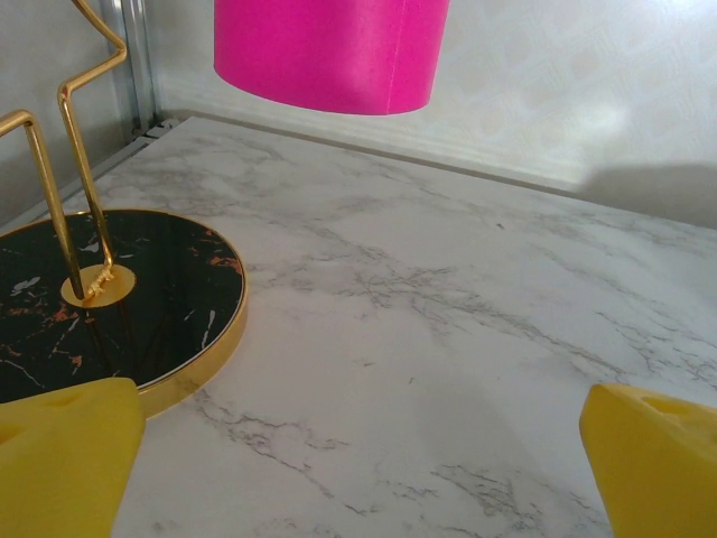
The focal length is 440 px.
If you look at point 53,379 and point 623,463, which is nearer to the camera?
point 623,463

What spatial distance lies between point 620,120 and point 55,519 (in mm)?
500

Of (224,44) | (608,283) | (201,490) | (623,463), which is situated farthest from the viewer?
(608,283)

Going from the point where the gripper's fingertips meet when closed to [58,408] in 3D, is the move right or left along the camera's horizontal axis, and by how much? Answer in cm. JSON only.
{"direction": "left", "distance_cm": 5.2}

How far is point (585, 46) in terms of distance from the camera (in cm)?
39.0

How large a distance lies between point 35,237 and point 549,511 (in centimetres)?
30.7

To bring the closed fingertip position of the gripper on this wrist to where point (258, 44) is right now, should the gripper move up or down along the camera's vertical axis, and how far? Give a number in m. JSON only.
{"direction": "up", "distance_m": 0.100}

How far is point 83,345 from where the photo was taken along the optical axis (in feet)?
0.656

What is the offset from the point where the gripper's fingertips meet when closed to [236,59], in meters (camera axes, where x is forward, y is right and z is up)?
(0.049, -0.041, 0.098)

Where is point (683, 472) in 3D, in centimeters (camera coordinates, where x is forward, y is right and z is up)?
(7.1, 5.3, -3.3)

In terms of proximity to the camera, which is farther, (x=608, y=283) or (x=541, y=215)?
(x=541, y=215)

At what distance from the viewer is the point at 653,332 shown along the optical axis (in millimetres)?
302

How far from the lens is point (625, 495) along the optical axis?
0.276ft

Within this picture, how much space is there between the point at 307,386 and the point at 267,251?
0.115 m

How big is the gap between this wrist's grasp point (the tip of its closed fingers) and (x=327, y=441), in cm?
12.2

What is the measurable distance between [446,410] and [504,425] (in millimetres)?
31

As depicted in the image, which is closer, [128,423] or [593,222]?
[128,423]

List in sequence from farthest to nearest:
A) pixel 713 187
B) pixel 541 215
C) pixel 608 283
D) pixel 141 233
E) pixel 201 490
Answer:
pixel 713 187 > pixel 541 215 > pixel 608 283 > pixel 141 233 > pixel 201 490

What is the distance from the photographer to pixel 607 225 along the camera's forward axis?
417 millimetres

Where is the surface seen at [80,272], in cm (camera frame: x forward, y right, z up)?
(21.1, -13.5, -0.3)

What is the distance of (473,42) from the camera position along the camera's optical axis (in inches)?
15.86

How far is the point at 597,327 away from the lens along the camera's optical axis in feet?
0.973

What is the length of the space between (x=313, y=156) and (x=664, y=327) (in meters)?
0.331

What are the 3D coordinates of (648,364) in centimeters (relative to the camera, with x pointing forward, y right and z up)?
(27.6, 18.5, -6.2)

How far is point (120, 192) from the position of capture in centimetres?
33.9

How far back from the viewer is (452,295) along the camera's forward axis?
0.302m

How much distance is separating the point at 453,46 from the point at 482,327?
0.277m
